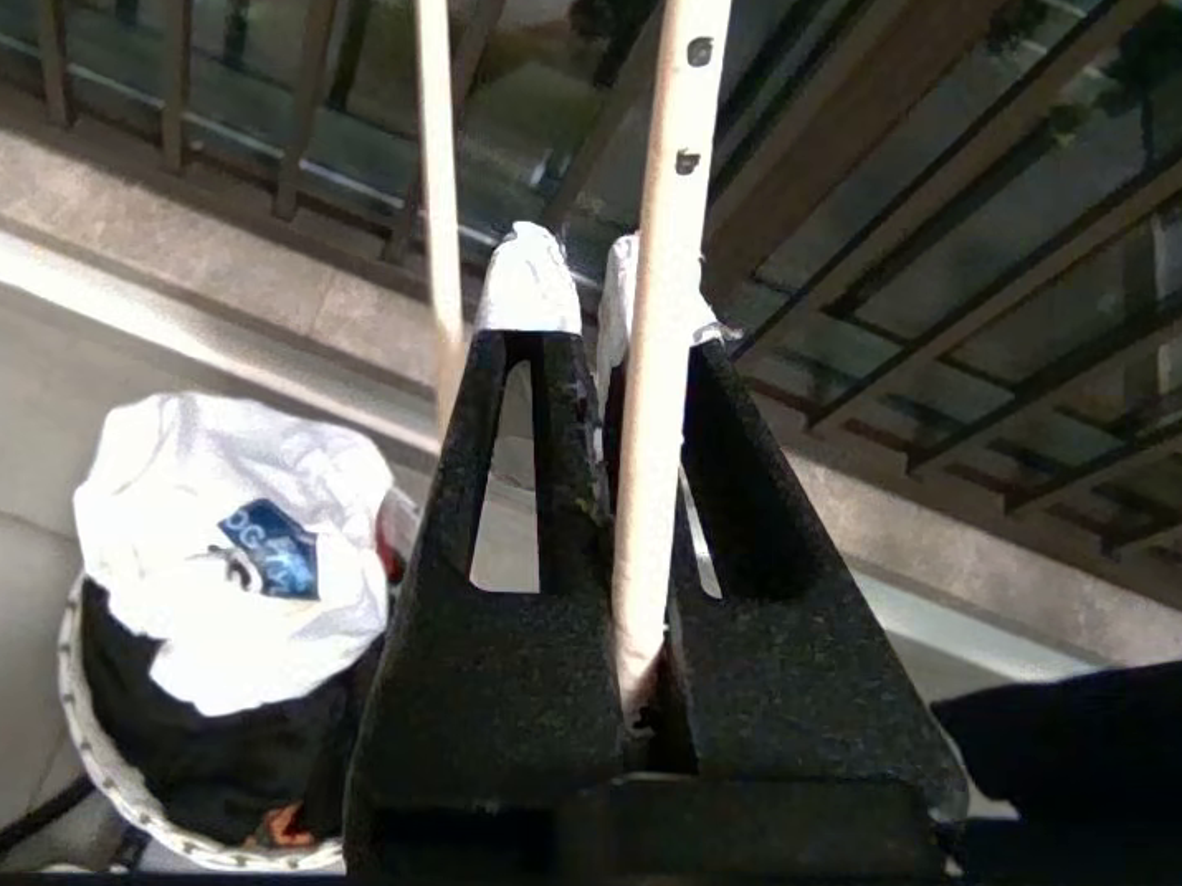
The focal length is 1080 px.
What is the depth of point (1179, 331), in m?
0.87
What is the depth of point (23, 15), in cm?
100.7
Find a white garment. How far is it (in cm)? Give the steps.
Location: (230, 495)
Edges: (224, 715), (236, 399)
Size in pixels = √((236 − 224)² + (715 − 399)²) = 316 px
Real size ≈ 26.5 cm
Distance from the camera = focal length × real size ÷ size in pixels = 1080 × 26.5 ÷ 316 = 90.6 cm
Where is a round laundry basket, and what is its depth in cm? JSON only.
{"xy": [113, 776], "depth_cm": 86.7}
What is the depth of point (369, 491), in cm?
95.8
